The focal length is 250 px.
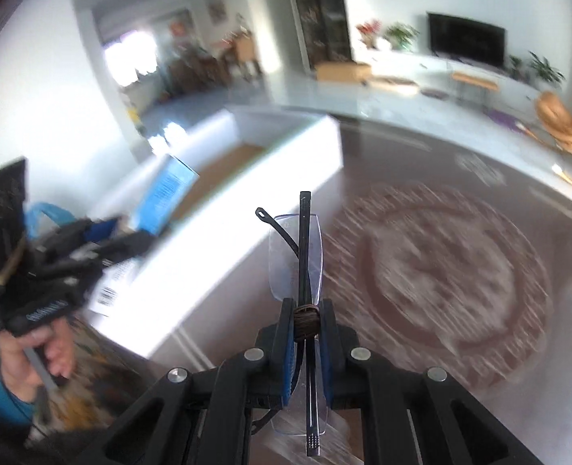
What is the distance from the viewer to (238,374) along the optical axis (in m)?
0.065

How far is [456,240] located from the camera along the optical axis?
0.265 metres

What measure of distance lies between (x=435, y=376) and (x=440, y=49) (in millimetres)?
3098

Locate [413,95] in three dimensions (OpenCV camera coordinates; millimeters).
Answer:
(1285, -1437, 2031)

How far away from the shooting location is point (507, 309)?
7.26 inches

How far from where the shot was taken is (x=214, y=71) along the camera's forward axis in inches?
133.94

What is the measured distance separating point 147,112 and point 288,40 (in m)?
2.803

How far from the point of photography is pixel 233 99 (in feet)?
9.459

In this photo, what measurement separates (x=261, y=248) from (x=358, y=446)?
264mm

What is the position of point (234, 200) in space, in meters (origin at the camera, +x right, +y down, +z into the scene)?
(-0.063, -0.040, 0.300)

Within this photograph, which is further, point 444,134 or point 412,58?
point 412,58

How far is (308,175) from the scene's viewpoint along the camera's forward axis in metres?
0.393

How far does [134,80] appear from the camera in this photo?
332.0 cm

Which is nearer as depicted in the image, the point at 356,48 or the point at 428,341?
the point at 428,341

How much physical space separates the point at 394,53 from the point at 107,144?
3.007m

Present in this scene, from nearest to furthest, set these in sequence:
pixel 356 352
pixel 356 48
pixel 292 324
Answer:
pixel 356 352, pixel 292 324, pixel 356 48

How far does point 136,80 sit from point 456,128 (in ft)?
16.258

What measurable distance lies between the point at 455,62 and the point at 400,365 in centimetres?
287.8

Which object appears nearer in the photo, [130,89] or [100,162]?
[100,162]

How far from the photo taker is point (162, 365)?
243 millimetres

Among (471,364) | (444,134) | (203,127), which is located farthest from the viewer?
(444,134)

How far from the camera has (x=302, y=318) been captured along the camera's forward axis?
0.342 feet

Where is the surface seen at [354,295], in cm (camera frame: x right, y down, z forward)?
(7.4, 6.7, 25.5)
